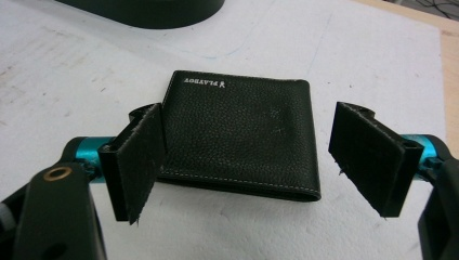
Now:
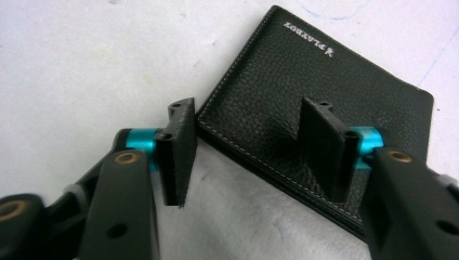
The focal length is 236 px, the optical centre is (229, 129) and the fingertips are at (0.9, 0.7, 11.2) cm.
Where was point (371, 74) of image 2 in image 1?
[257, 85]
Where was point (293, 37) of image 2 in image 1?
[193, 86]
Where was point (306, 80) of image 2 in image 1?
[212, 111]
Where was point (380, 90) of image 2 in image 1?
[267, 93]
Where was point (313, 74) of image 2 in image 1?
[214, 104]
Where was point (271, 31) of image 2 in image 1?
[176, 90]
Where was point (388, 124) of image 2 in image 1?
[279, 113]
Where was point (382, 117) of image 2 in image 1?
[273, 110]
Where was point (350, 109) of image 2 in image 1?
[248, 116]
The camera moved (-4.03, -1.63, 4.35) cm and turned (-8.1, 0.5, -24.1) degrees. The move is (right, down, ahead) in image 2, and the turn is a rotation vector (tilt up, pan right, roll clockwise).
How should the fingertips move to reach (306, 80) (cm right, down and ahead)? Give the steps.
Match in image 1: (212, 111)
Lens distortion: small
With the camera's turn undone = (212, 111) rotated by (8.1, -0.5, 24.1) degrees = (226, 72)
Shift in x = 226 - 306 = -80 px
Pixels from centre = 226 - 229 = -3 px
Depth = (focal length * move right - pixels from centre * move ahead) / shift = (236 * (-4.03) - (-3) * 4.35) / (-80) = (-951.08 - (-13.05)) / (-80) = -938.03 / (-80) = 11.7 cm
Right of the camera = (x - centre x) * depth / focal length = (306 - 229) * 11.7 / 236 = 3.8 cm
Down from the camera = (y - centre y) * depth / focal length = (80 - 129) * 11.7 / 236 = -2.4 cm
Offset = (right, down, depth) - fingertips = (3.8, -2.4, 11.7) - (0.9, 0.7, 11.2) = (2.9, -3.1, 0.5) cm
Between the fingers? no
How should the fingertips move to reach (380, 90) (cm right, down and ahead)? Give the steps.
Match in image 1: (267, 93)
Lens distortion: small
With the camera's turn undone = (267, 93) rotated by (8.1, -0.5, 24.1) degrees = (285, 78)
Shift in x = 285 - 380 = -95 px
Pixels from centre = 285 - 229 = 56 px
Depth = (focal length * move right - pixels from centre * move ahead) / shift = (236 * (-4.03) - 56 * 4.35) / (-95) = (-951.08 - 243.6) / (-95) = -1194.68 / (-95) = 12.6 cm
Right of the camera = (x - centre x) * depth / focal length = (380 - 229) * 12.6 / 236 = 8.1 cm
Down from the camera = (y - centre y) * depth / focal length = (90 - 129) * 12.6 / 236 = -2.1 cm
Offset = (right, down, depth) - fingertips = (8.1, -2.1, 12.6) - (0.9, 0.7, 11.2) = (7.2, -2.8, 1.4) cm
Between the fingers? no
